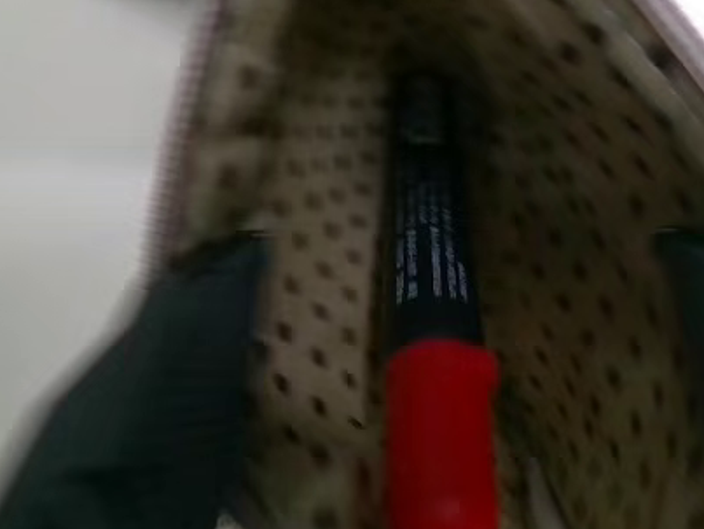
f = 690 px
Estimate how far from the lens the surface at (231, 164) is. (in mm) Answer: 102
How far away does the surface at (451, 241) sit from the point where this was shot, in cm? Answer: 11.9
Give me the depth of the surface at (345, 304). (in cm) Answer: 13.7
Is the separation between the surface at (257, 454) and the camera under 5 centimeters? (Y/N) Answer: N
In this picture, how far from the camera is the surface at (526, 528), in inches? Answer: 4.8
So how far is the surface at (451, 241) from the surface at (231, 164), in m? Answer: 0.040
